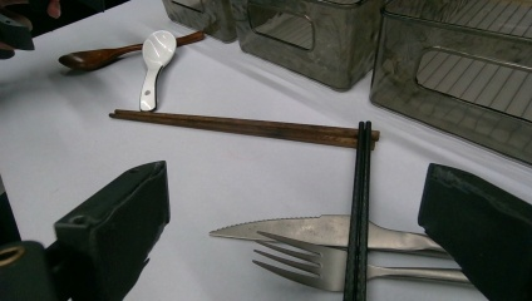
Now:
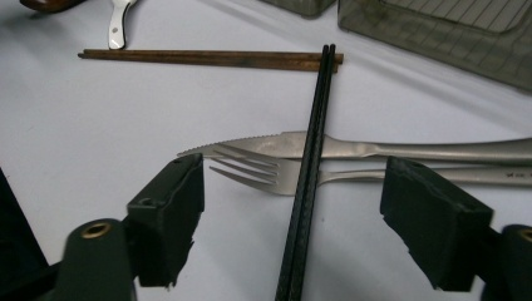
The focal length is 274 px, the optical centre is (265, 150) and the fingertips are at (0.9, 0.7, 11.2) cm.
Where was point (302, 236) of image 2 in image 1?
out of view
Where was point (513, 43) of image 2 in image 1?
out of view
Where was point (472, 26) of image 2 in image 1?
[504, 113]
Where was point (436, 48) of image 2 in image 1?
[473, 130]
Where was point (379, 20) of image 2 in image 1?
[410, 97]
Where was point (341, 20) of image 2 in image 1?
[373, 95]
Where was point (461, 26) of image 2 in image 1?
[492, 111]
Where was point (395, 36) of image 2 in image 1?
[430, 116]
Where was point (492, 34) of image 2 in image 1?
[527, 122]
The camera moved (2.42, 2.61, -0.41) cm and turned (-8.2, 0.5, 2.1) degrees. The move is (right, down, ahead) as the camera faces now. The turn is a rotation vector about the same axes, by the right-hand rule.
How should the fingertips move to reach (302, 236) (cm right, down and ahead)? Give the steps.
Match in image 1: out of view, so can't triangulate
Depth by eye ≈ 13.9 cm
Right of the camera = (x - centre x) · depth / focal length = (302 - 265) · 13.9 / 274 = 1.9 cm
Down from the camera = (y - centre y) · depth / focal length = (236 - 150) · 13.9 / 274 = 4.4 cm
From the fingertips = (right, down, depth) - fingertips = (1.9, 4.4, 13.9) - (0.9, 0.7, 11.2) = (1.0, 3.7, 2.7) cm
Between the fingers? no
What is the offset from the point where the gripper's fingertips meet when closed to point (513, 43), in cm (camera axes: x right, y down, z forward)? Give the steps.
Match in image 1: out of view, so can't triangulate
Depth by eye ≈ 15.3 cm
Right of the camera ≈ 14.0 cm
Down from the camera ≈ -6.1 cm
From the fingertips = (right, down, depth) - fingertips = (14.0, -6.1, 15.3) - (0.9, 0.7, 11.2) = (13.1, -6.8, 4.1) cm
Between the fingers? no
